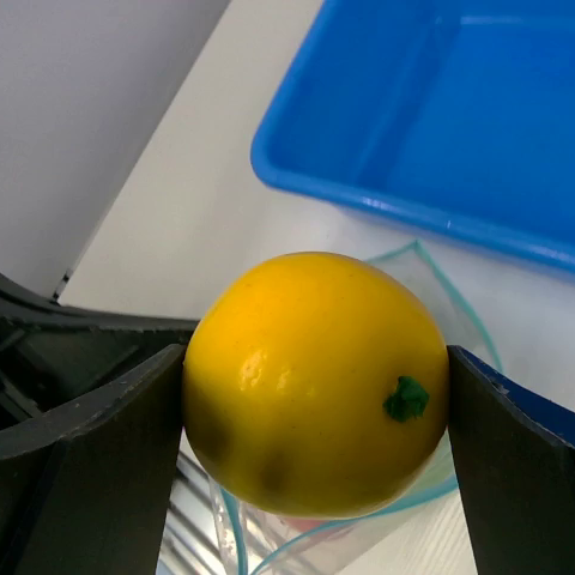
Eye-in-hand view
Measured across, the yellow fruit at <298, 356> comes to 7.2 cm.
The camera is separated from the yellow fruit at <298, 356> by 11.1 cm.
